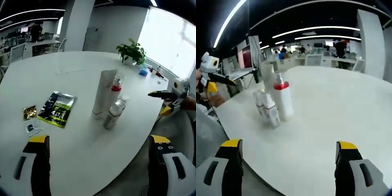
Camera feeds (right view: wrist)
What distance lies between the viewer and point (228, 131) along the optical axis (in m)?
0.244

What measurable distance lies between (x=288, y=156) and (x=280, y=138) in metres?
0.061

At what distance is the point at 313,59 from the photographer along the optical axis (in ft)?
5.795

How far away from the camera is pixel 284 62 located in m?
2.799

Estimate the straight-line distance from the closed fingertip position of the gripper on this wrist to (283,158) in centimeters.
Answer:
9.8

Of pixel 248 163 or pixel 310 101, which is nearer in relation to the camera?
pixel 248 163

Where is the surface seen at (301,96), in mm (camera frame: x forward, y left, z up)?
(421, -39, 9)

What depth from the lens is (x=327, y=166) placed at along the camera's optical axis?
13.7 centimetres

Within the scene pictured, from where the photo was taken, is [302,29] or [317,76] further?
[302,29]

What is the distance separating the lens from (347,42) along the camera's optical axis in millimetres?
3543

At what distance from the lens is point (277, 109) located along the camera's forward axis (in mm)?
264

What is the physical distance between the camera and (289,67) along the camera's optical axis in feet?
9.147

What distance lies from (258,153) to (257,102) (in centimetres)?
14.6

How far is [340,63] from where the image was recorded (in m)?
2.454

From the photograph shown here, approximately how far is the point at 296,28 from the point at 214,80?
5.193m

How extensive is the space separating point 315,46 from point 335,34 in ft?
5.228

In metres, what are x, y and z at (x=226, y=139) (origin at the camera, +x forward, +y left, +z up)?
(0.222, 0.250, -0.156)

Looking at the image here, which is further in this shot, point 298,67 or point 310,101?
point 298,67

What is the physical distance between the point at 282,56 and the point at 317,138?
3199 millimetres

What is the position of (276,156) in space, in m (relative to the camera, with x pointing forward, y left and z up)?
(0.175, 0.040, -0.144)

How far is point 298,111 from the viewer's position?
1.054ft

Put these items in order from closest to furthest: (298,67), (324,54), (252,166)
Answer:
(252,166) < (298,67) < (324,54)

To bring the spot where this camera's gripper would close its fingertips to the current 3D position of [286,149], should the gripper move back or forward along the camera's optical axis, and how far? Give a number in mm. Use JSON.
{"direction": "forward", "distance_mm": 65}

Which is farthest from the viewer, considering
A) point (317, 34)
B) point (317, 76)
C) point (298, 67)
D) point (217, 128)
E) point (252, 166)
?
point (317, 34)

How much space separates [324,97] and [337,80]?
0.907 ft

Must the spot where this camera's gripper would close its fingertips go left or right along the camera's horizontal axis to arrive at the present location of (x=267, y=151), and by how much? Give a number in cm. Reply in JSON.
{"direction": "left", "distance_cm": 6.6}

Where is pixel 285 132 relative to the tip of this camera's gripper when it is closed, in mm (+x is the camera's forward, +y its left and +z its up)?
(115, 24, -44)
